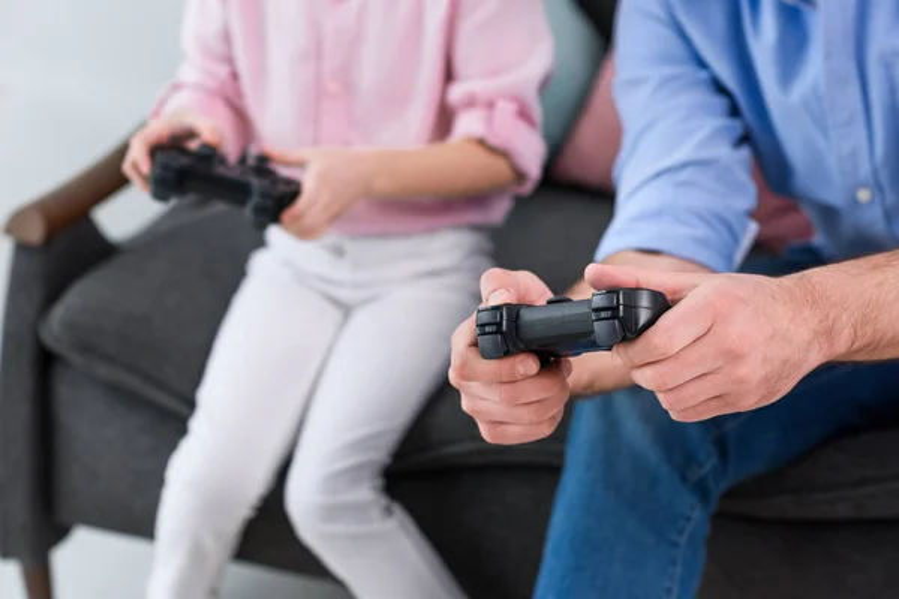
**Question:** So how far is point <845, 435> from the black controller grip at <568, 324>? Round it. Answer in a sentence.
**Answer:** Taking depth into account, point <845, 435> and the black controller grip at <568, 324> are 0.5 m apart.

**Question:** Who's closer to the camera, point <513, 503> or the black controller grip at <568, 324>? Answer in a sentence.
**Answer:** Between the black controller grip at <568, 324> and point <513, 503>, the nearer to the camera turns out to be the black controller grip at <568, 324>.

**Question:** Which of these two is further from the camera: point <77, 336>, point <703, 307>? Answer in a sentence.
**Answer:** Between point <77, 336> and point <703, 307>, the greater distance from the camera belongs to point <77, 336>.

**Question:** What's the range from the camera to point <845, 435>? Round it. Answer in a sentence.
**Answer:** The distance between the lens and point <845, 435> is 1.8 m.

